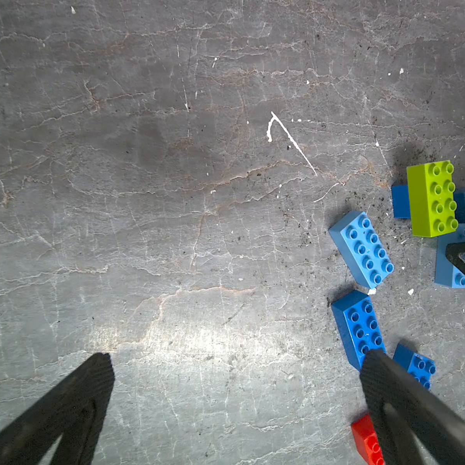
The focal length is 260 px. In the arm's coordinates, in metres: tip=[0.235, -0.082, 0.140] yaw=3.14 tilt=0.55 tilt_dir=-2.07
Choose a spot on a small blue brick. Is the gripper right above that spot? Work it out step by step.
Small blue brick: at (354, 236)
Spot straight below the gripper: (193, 287)
Error right in the image ≈ 0.142 m
Error up in the image ≈ 0.038 m
Image right, in the arm's axes = (cos(yaw), sin(yaw)) = (cos(3.14), sin(3.14)) = (-1.000, 0.002)
Image up, in the arm's axes = (-sin(yaw), cos(yaw)) = (-0.002, -1.000)
Move = error right * image right + error up * image up = 0.142 * (-1.000, 0.002) + 0.038 * (-0.002, -1.000) = (-0.142, -0.038) m
Target = tip + move = (0.235, -0.082) + (-0.142, -0.038) = (0.093, -0.120) m
Distance to move = sqrt((-0.142)^2 + (-0.038)^2) = 0.147 m
Lined up (within 0.02 m)? 0.147 >= 0.02, so no
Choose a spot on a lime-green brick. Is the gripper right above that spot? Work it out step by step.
Lime-green brick: at (429, 178)
Spot straight below the gripper: (193, 287)
Error right in the image ≈ 0.207 m
Error up in the image ≈ 0.087 m
Image right, in the arm's axes = (cos(yaw), sin(yaw)) = (cos(3.14), sin(3.14)) = (-1.000, 0.002)
Image up, in the arm's axes = (-sin(yaw), cos(yaw)) = (-0.002, -1.000)
Move = error right * image right + error up * image up = 0.207 * (-1.000, 0.002) + 0.087 * (-0.002, -1.000) = (-0.207, -0.087) m
Target = tip + move = (0.235, -0.082) + (-0.207, -0.087) = (0.028, -0.169) m
Distance to move = sqrt((-0.207)^2 + (-0.087)^2) = 0.225 m
Lined up (within 0.02 m)? 0.225 >= 0.02, so no
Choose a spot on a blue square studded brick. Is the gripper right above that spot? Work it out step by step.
Blue square studded brick: at (419, 365)
Spot straight below the gripper: (193, 287)
Error right in the image ≈ 0.223 m
Error up in the image ≈ -0.086 m
Image right, in the arm's axes = (cos(yaw), sin(yaw)) = (cos(3.14), sin(3.14)) = (-1.000, 0.002)
Image up, in the arm's axes = (-sin(yaw), cos(yaw)) = (-0.002, -1.000)
Move = error right * image right + error up * image up = 0.223 * (-1.000, 0.002) + (-0.086) * (-0.002, -1.000) = (-0.223, 0.086) m
Target = tip + move = (0.235, -0.082) + (-0.223, 0.086) = (0.012, 0.004) m
Distance to move = sqrt((-0.223)^2 + 0.086^2) = 0.239 m
Lined up (within 0.02 m)? 0.239 >= 0.02, so no
